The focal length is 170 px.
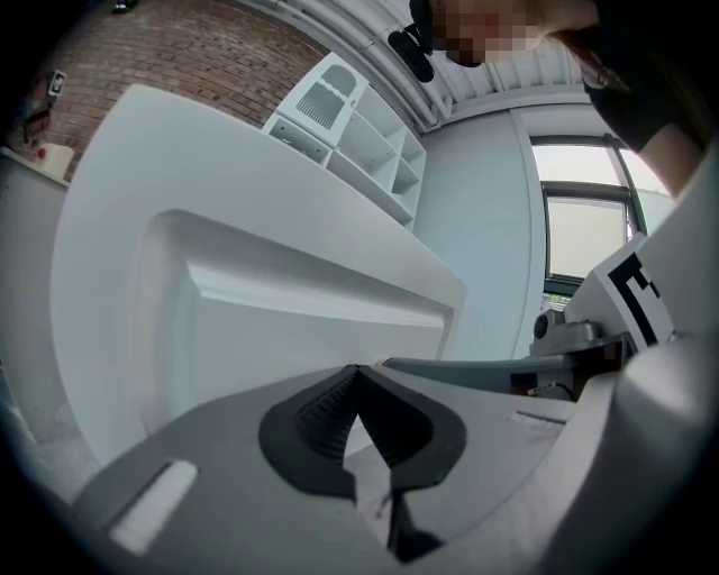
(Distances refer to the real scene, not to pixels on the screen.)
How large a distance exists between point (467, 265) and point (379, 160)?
96.5 cm

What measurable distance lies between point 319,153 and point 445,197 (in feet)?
3.784

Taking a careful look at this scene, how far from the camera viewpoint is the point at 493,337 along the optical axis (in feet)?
2.871

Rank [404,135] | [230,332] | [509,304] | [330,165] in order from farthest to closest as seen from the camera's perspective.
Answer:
[404,135] > [509,304] > [330,165] > [230,332]

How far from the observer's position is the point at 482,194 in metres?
1.081

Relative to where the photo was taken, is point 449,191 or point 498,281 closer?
point 498,281

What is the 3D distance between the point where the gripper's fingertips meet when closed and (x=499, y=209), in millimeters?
1468

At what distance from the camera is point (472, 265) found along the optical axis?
106.5 centimetres

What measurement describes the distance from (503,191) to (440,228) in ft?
1.931

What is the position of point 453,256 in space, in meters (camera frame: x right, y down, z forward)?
(0.705, -0.204, 1.176)

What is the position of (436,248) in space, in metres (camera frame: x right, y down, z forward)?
(0.616, -0.280, 1.280)

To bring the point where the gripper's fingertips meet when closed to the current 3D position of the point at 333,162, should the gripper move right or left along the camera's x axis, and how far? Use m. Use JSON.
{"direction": "left", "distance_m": 0.140}

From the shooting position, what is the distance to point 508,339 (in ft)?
2.657

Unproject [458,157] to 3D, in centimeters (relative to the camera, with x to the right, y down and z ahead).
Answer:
(95.1, -120.8, 126.8)

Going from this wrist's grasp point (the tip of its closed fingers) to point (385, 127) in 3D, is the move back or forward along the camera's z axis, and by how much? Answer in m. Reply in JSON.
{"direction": "forward", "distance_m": 0.870}

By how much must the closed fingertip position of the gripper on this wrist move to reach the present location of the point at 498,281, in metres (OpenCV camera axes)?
(0.895, -0.068, 0.817)

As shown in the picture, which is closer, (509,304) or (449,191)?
(509,304)

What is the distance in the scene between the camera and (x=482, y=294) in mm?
983

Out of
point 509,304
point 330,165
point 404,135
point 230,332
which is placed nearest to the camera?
point 230,332

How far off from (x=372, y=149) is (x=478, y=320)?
131.4 centimetres

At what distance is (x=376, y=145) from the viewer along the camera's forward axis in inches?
35.10

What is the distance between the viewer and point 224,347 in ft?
0.231

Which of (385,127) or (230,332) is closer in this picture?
(230,332)

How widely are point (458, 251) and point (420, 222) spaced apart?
1.487 feet

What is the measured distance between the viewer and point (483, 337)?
91.9 centimetres

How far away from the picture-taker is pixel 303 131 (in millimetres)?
540

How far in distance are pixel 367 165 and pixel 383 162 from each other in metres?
0.125
